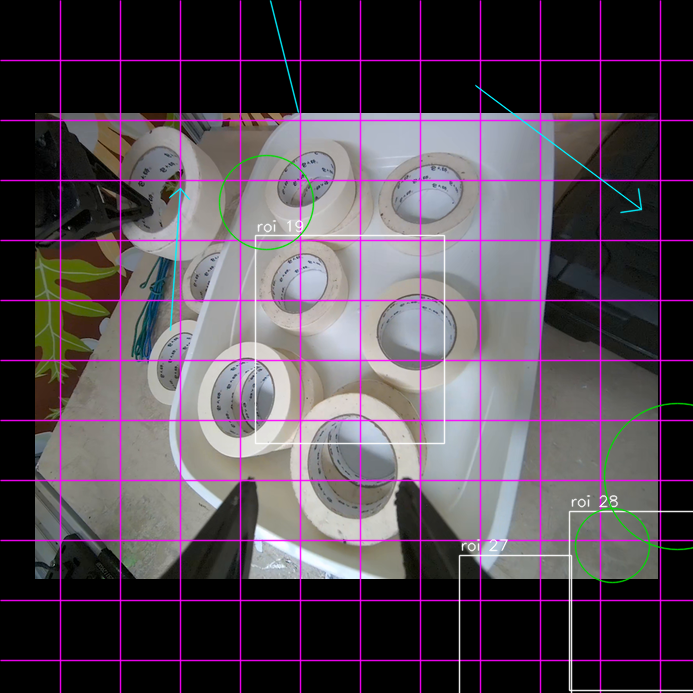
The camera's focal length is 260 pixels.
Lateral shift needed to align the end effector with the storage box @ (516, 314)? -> right by 17 cm
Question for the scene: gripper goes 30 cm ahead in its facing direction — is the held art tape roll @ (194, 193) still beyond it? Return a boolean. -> false
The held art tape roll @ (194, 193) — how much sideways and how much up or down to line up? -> left by 13 cm, up by 10 cm
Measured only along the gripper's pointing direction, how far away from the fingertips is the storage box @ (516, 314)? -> 15 cm
